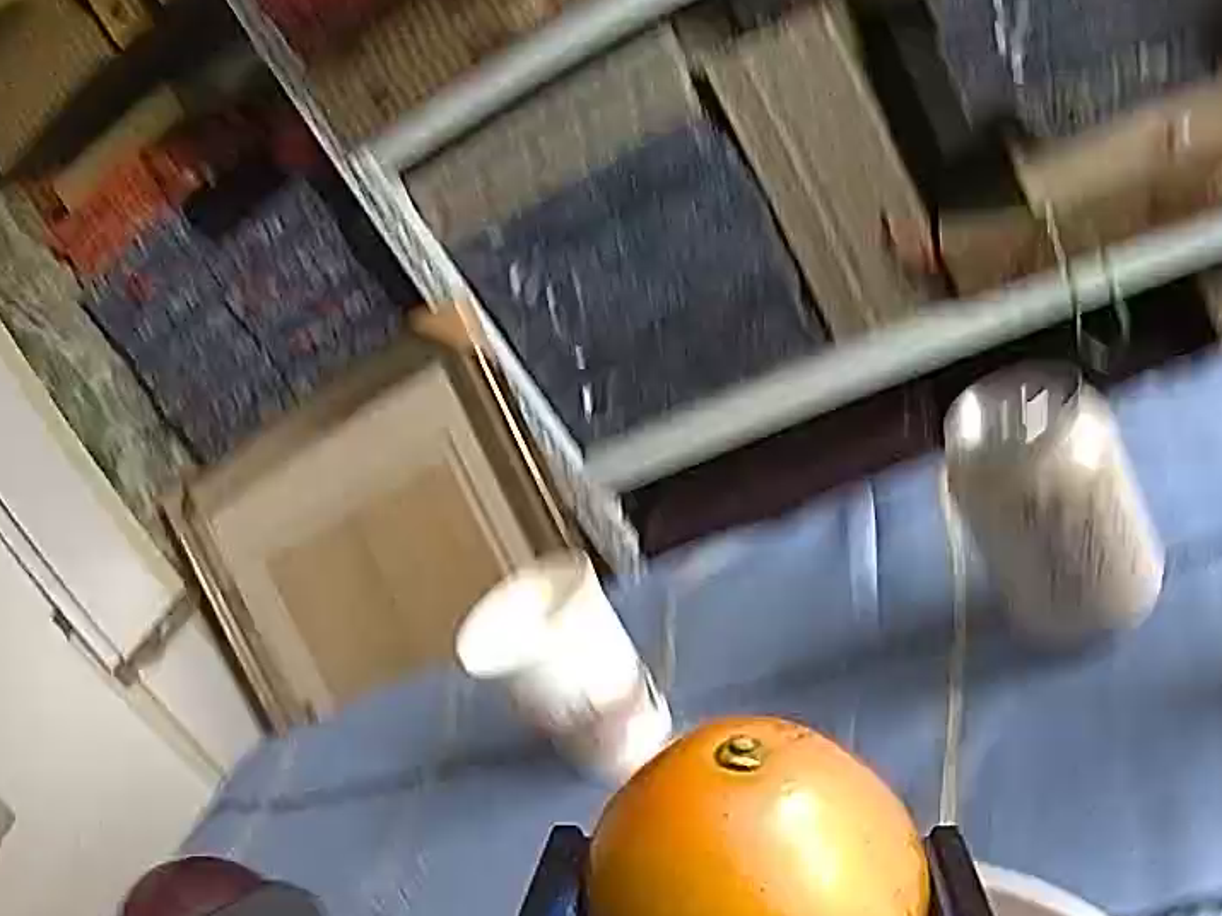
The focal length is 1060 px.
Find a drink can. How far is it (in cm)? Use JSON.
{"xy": [1043, 486], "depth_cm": 34.9}
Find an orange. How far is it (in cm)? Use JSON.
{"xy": [757, 863], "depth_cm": 9.9}
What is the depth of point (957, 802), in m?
0.36
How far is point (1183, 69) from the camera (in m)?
0.99
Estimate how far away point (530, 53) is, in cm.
108.1
